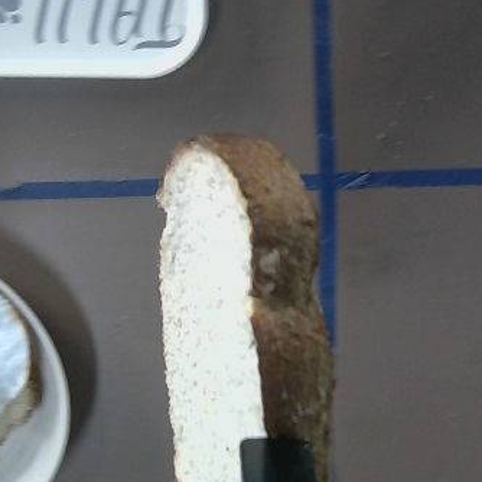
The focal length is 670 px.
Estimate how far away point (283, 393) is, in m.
0.16
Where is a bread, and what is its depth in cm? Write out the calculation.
Position in the image: (247, 355)
Opposite edges: (228, 135), (255, 437)
Span in the image = √((255 − 228)² + (437 − 135)²) = 303 px
Real span ≈ 8.0 cm
Depth = focal length × real span ÷ span in the image = 670 × 8.0 ÷ 303 = 17.7 cm
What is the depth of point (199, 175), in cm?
18.6
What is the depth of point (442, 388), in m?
0.40
